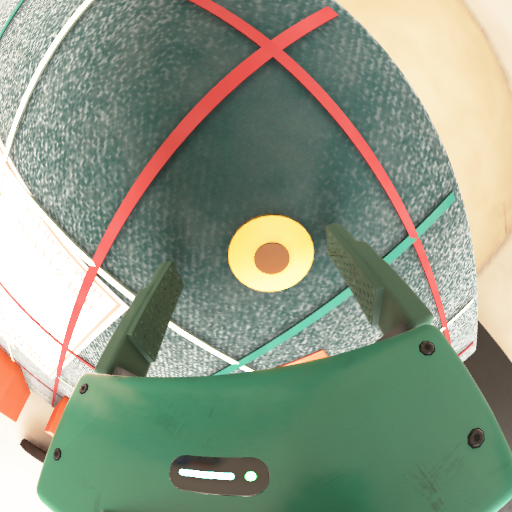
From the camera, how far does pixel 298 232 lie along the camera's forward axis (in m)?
0.153

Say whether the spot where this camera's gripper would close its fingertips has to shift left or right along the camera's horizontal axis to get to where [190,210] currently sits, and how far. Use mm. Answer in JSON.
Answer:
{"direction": "left", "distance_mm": 42}

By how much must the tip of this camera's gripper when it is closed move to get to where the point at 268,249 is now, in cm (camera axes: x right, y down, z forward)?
(1.3, -0.6, 1.0)

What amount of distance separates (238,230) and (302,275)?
0.062m

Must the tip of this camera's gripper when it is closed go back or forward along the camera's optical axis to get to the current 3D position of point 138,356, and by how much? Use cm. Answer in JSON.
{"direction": "back", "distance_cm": 5.8}

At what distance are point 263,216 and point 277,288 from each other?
61 millimetres

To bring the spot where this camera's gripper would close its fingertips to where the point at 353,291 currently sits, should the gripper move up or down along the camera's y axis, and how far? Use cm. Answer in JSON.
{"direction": "down", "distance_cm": 1.7}

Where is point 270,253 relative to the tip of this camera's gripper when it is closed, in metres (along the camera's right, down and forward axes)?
(0.014, -0.003, 0.011)

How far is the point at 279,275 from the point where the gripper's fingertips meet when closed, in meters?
0.034

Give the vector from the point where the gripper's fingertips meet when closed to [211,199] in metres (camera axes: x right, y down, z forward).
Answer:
(-0.026, -0.040, -0.001)

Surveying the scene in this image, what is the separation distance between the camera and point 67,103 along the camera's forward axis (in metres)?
0.099

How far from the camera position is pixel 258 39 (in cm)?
9.0

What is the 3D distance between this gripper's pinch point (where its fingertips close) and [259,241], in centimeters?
1.5

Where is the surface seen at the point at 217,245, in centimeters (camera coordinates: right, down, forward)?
(-2.9, -0.8, 16.2)

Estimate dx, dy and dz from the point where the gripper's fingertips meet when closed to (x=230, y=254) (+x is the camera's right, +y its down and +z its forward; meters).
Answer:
(-0.015, -0.002, 0.015)

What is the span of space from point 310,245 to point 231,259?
0.194ft

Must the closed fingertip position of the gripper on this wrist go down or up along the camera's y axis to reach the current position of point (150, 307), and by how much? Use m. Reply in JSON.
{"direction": "down", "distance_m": 0.026}

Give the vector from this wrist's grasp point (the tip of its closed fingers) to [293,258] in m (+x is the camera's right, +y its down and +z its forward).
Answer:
(0.032, 0.001, 0.015)

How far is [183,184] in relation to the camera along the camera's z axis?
140mm

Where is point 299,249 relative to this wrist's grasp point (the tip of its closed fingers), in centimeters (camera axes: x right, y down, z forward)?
(3.6, -0.6, 1.3)
